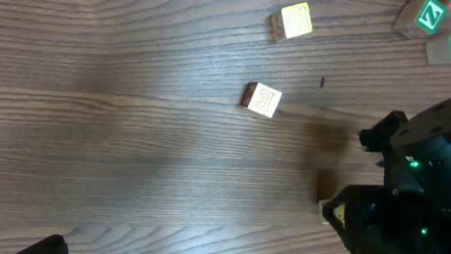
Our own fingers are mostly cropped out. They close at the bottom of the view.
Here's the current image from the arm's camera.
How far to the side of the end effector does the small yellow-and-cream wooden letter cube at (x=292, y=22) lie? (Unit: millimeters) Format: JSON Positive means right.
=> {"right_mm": 88}
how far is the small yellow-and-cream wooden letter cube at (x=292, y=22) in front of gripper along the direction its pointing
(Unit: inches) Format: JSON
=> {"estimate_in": 9.6}
